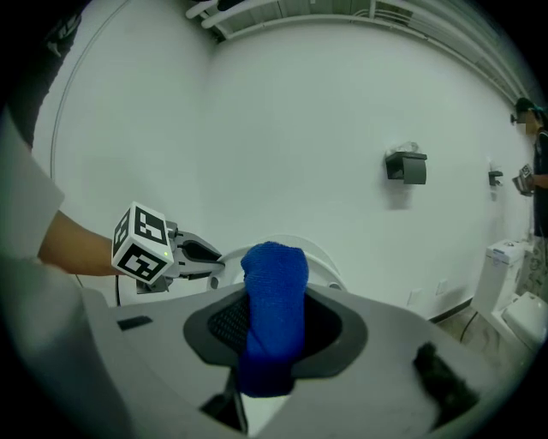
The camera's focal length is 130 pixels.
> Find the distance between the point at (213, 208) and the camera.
About 72.5 cm
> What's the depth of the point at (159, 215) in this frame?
About 17.4 cm
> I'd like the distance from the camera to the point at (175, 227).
About 19.5 cm
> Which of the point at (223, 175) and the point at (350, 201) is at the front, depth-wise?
The point at (350, 201)
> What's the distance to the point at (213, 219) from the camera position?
About 73.0 cm
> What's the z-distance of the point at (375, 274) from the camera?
About 53.1 cm
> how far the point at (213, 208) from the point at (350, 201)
About 73.6 cm
